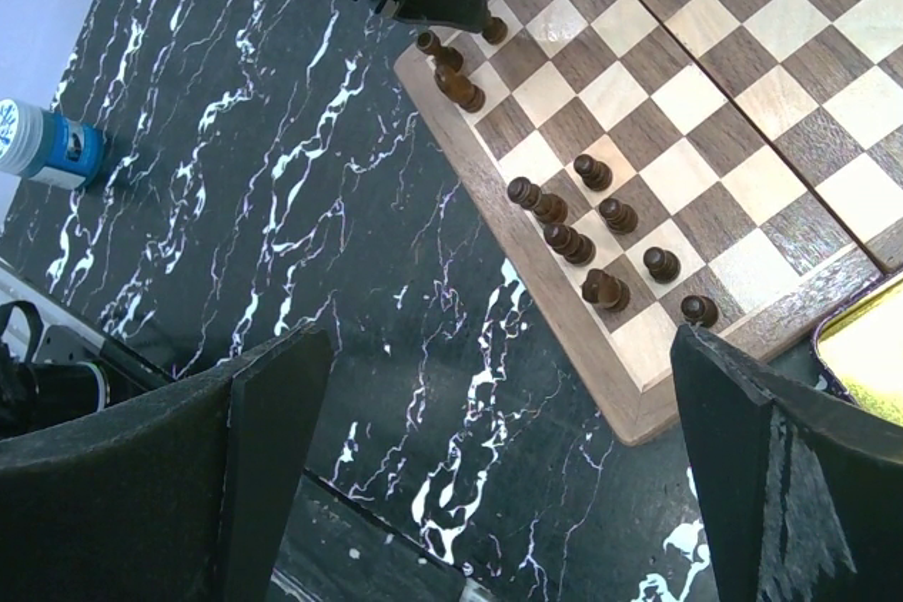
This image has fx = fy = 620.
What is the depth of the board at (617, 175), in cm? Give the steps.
Actual span ≈ 14.2 cm
Edge pixels: (513, 263), (721, 90)
Span in pixels = √((721 - 513)² + (263 - 90)²) = 271 px
Depth = focal length · actual span / span in pixels = 620 · 14.2 / 271 = 32.5 cm
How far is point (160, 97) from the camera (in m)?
0.556
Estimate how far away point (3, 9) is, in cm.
61.4
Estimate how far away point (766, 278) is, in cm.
28.9
